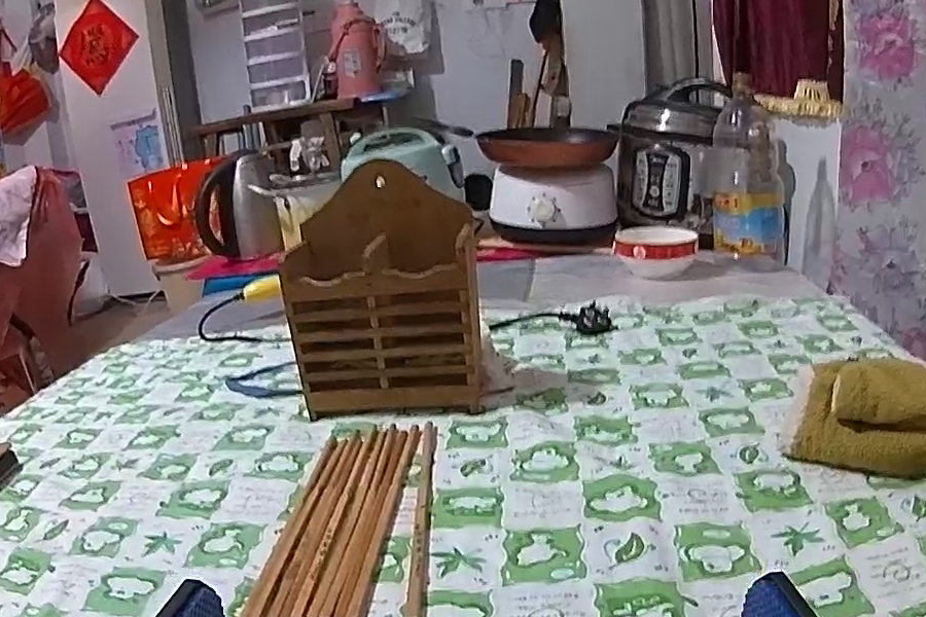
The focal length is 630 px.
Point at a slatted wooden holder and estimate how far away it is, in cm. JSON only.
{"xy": [379, 281], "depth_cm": 45.5}
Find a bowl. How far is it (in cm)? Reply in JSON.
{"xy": [659, 253], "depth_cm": 82.2}
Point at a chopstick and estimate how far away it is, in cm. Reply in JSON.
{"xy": [430, 434], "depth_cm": 45.9}
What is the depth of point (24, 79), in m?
2.114
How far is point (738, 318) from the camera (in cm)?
64.1
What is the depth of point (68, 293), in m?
1.893
